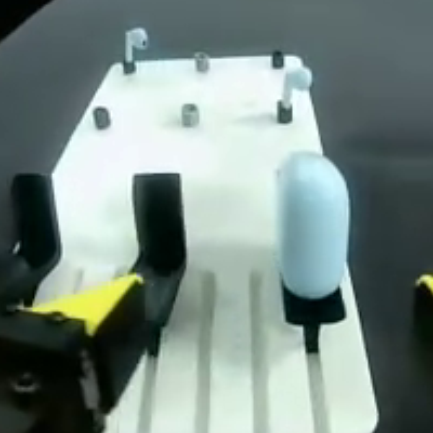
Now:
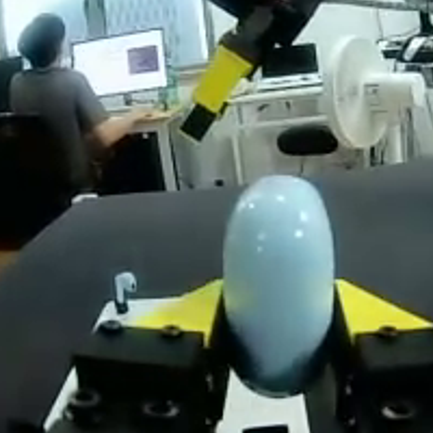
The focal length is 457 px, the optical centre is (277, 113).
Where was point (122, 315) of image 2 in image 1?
[129, 75]
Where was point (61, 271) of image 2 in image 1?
[62, 42]
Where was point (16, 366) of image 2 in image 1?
[14, 133]
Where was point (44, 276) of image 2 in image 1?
[44, 47]
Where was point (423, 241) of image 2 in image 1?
out of view
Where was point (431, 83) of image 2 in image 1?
out of view
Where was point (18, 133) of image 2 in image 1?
out of view
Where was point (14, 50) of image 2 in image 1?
out of view
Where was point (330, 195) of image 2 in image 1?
out of view
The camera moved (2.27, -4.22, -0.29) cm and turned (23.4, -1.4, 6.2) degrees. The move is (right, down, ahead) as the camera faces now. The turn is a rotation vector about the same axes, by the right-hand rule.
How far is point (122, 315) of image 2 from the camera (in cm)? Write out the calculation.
Match in image 1: (129, 75)
Lens distortion: too large to triangulate
Estimated depth ~ 33.6 cm
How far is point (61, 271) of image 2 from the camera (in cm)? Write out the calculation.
Match in image 1: (62, 42)
Lens distortion: too large to triangulate
Estimated depth ~ 43.6 cm
